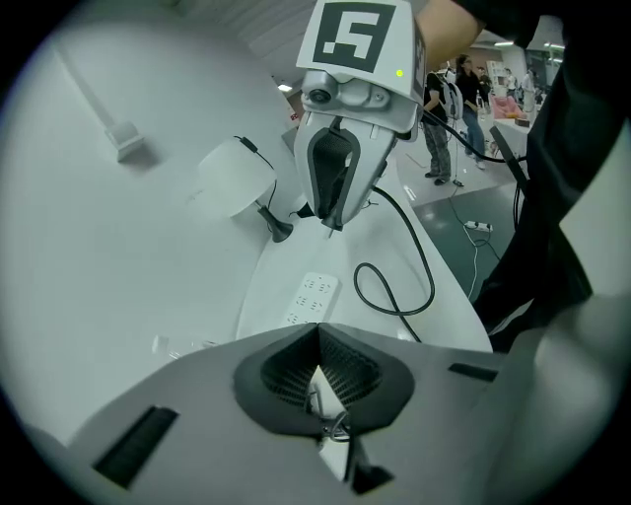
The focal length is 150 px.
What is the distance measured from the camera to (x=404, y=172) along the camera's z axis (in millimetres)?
2003

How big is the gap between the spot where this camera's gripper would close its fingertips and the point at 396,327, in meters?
0.188

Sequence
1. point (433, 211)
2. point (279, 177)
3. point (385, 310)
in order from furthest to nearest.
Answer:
point (433, 211) > point (279, 177) > point (385, 310)

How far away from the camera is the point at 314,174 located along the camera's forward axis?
0.481 ft

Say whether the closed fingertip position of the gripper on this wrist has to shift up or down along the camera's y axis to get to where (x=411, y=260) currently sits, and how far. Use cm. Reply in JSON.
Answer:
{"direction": "up", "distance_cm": 3.7}

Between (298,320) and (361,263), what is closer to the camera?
(298,320)

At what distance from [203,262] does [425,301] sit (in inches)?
21.01

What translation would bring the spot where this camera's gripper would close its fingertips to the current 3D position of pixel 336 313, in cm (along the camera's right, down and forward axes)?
(3.6, 7.0, 18.1)

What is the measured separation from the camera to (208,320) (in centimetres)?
33.6

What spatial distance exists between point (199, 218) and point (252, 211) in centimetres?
23.8

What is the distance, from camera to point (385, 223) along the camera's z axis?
0.363 meters

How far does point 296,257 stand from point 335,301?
20.4 cm

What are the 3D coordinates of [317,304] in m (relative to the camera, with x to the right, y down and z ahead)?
(0.006, 0.105, 0.294)

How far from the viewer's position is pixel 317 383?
22.1cm

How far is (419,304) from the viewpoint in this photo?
0.222 m

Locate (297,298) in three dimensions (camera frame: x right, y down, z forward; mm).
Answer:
(-41, 103, 328)

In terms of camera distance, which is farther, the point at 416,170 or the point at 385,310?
the point at 416,170

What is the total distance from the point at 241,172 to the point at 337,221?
332mm

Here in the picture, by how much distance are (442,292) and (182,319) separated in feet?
1.842

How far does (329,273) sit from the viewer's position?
0.359m

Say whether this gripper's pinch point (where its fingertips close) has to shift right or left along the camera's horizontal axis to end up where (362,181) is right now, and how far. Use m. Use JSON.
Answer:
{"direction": "right", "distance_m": 0.034}

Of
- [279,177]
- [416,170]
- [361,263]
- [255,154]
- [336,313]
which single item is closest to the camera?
[336,313]

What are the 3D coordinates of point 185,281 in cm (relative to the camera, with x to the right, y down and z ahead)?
(-33.3, 7.4, 30.9)

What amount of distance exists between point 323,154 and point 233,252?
0.444 m

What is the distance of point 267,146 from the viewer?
77.0 cm

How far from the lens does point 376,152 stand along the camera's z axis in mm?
102
